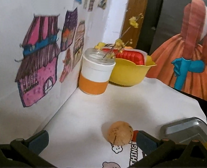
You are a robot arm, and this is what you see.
The range from the camera to the point at (125, 73) is 398 mm.
From the viewpoint of this photo, the white tabletop near (128, 100) is 387 mm away.
The tan fruit near (120, 134) lies at roughly 218 mm from the camera.
The scene depth at the point at (43, 165) is 59 mm.
The straight-line distance between the metal tray near (188, 129) and the tan fruit near (120, 134) is 238 mm.
From where the picture was taken, the metal tray near (188, 129) is about 316 mm away.
The scene depth at the point at (125, 110) is 338 mm.
